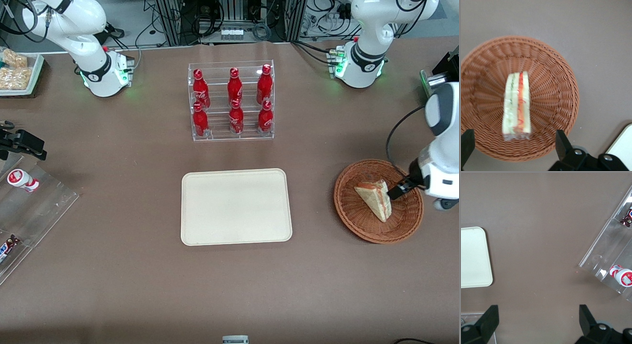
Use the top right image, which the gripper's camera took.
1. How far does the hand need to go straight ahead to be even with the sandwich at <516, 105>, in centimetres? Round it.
10cm.
